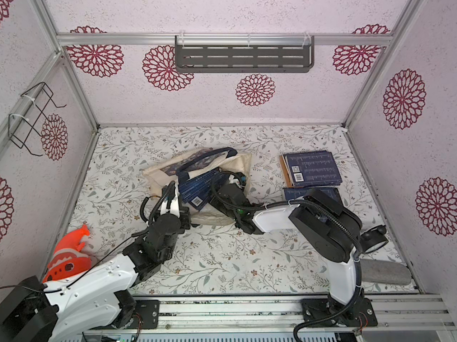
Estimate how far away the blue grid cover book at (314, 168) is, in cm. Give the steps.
Physical size: about 18.9 cm
Endpoints: (289, 169), (338, 167)
Size in the image = sqrt((338 - 289)^2 + (169 - 167)^2) = 49 px
Focal length: about 270 px
Depth = focal length * physical size / size in the image = 270 * 18.9 / 49 = 104.1 cm
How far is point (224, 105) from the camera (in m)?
1.21
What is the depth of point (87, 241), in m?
0.90
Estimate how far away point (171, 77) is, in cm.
108.8
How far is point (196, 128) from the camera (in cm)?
122.8
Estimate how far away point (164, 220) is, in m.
0.62
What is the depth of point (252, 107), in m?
1.23
